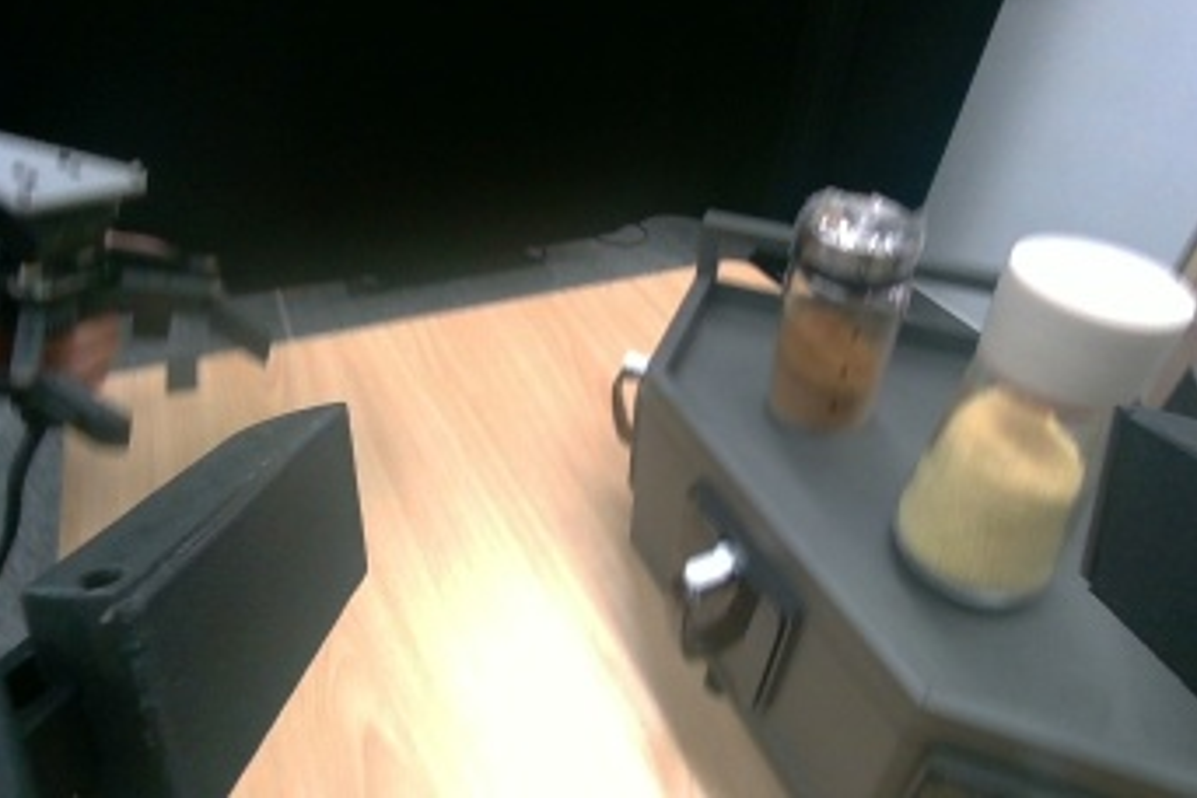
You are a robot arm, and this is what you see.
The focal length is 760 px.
If the white-lidded jar located at (1034, 425) were shoved sideways into the silver-lidded jar located at (838, 306), which side of the white-lidded jar located at (1034, 425) would take the hit, right or left, as the camera sees it?
Left.
Dragging a cursor across the photo from the left edge to the right edge, which would it pass first, the white-lidded jar located at (1034, 425) or the silver-lidded jar located at (838, 306)?
The silver-lidded jar.
